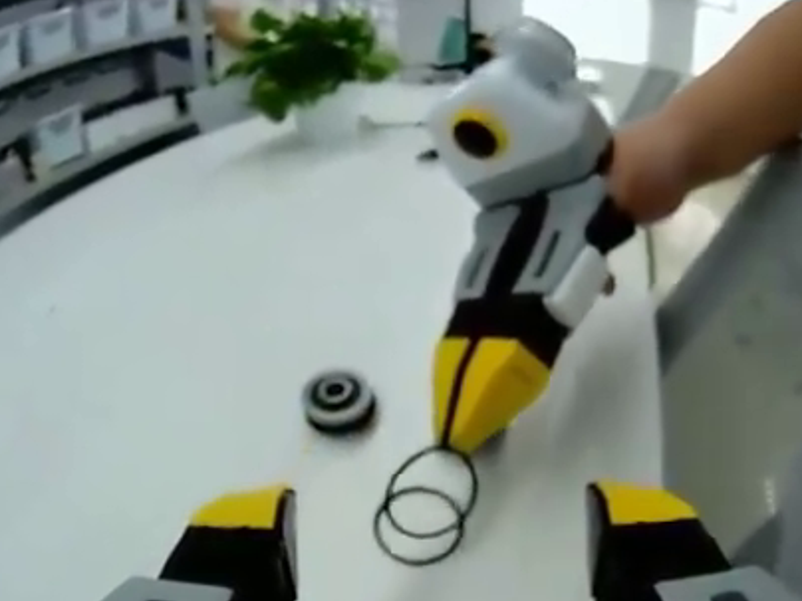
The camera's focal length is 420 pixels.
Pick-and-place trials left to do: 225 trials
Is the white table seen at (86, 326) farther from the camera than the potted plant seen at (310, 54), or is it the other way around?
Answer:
the potted plant
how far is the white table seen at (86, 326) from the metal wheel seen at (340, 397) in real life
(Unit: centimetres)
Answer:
approximately 30.6 centimetres
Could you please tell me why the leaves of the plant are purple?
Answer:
The plant's leaves are actually green, not purple.
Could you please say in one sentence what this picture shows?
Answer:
It shows a hand-held device with a yellow tip touching thin black rings on a white table, with a round metallic part nearby.
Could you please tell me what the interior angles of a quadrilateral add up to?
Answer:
360 degrees
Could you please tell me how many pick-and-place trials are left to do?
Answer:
There are 225 pick-and-place trials left to do.
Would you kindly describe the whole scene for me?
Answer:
A person's arm reaches in from the right, holding a grey, black and yellow gripper-like device over a white table. Two thin black rings and a small round metallic object lie on the table. Behind them are a leafy plant and shelves holding pale bins.
